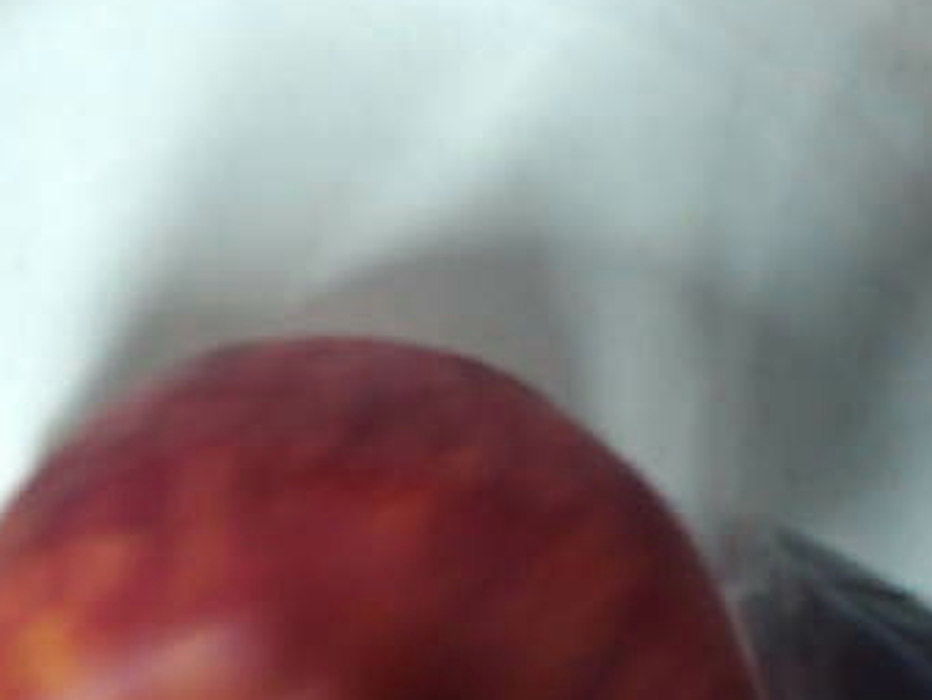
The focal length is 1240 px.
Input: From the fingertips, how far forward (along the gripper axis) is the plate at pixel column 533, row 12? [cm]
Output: 1.6
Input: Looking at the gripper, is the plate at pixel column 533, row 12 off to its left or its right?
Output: right
